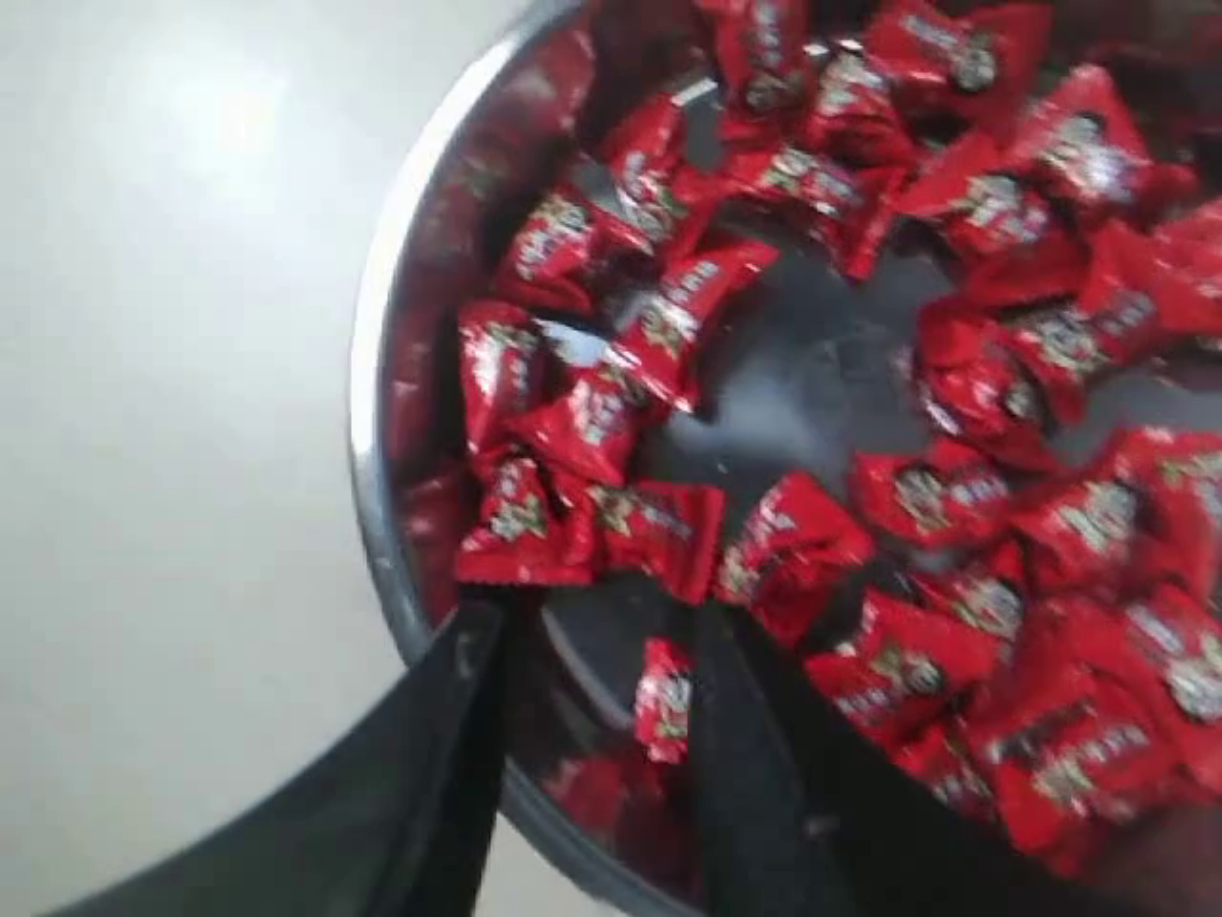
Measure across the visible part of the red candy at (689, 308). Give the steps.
Real size ≈ 4.1 cm
Endpoints: (646, 389), (723, 247)
Size in pixels = √((723 - 646)² + (389 - 247)²) = 162 px
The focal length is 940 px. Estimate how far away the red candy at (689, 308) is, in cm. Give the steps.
Depth = focal length × real size / size in pixels = 940 × 4.1 / 162 = 23.8 cm
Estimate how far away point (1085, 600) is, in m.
0.20
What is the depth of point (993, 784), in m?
0.19
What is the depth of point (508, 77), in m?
0.23
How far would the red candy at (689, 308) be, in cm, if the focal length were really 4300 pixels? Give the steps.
Depth = focal length × real size / size in pixels = 4300 × 4.1 / 162 = 108.8 cm
